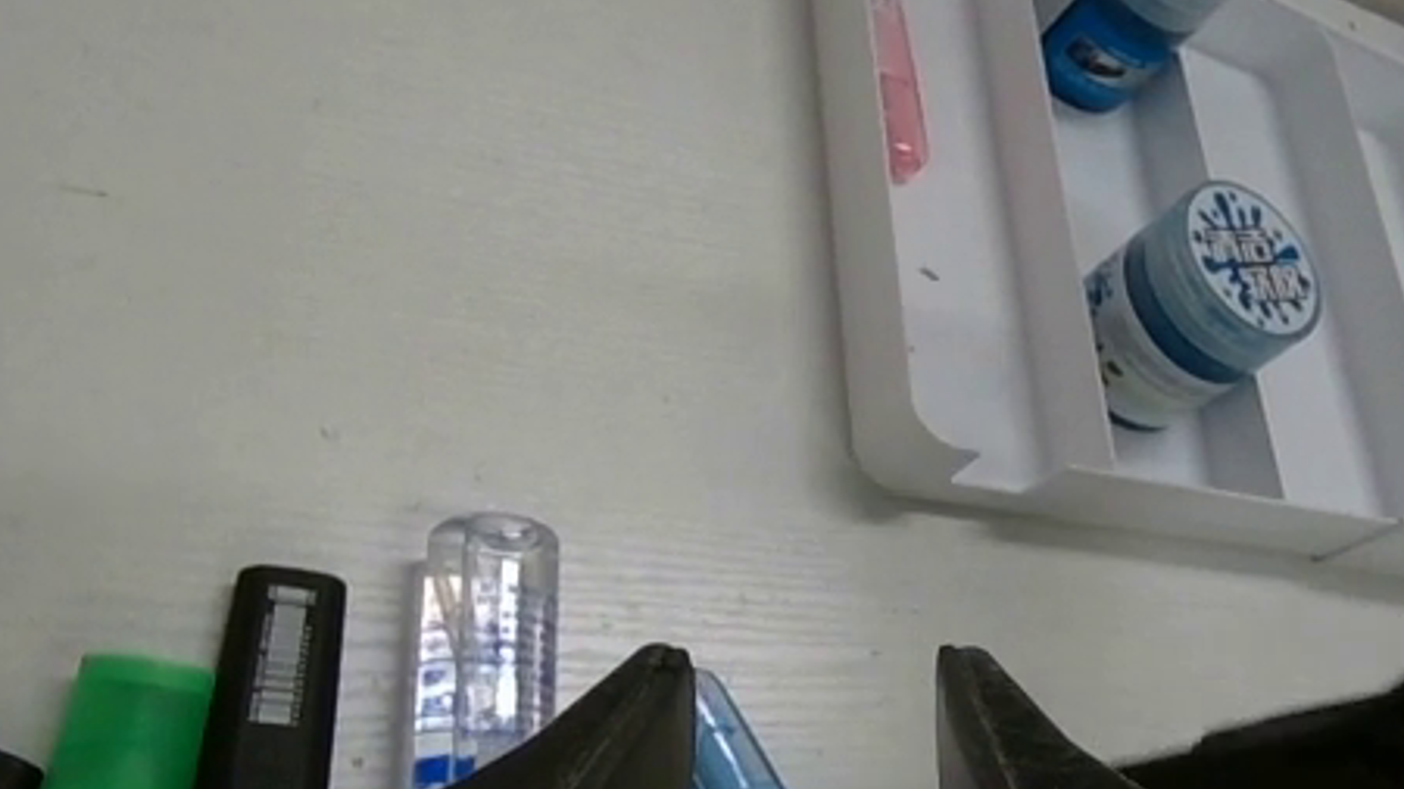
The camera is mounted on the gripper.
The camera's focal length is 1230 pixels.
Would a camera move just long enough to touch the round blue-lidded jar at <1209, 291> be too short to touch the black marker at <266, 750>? no
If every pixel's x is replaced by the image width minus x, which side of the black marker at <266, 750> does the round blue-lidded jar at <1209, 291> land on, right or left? left
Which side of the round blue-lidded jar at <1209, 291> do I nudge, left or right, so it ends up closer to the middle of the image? right
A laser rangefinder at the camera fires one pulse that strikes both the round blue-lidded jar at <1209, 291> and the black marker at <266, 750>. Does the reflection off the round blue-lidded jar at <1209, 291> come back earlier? no
